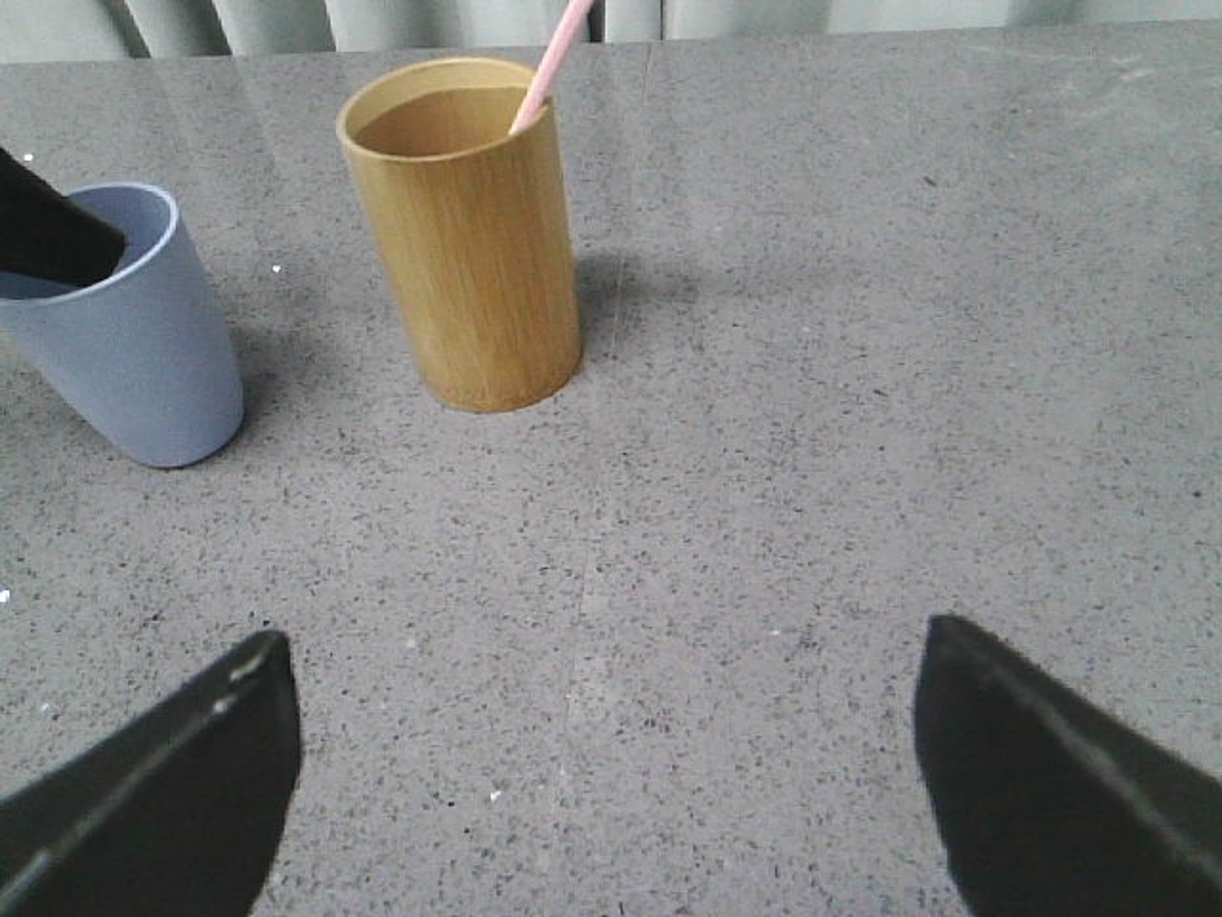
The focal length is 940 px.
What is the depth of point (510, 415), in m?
0.42
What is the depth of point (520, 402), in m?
0.42
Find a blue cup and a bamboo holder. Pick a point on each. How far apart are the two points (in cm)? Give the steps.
Blue cup: pixel (134, 348), depth ≈ 36.0 cm
Bamboo holder: pixel (461, 195), depth ≈ 34.2 cm
Difference in the image plane ≈ 13.7 cm
Depth difference = 36.0 − 34.2 = 1.8 cm
Straight-line distance = √(difference in the image plane² + depth difference²) = √(13.7² + 1.8²) = 13.8 cm
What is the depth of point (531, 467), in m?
0.40
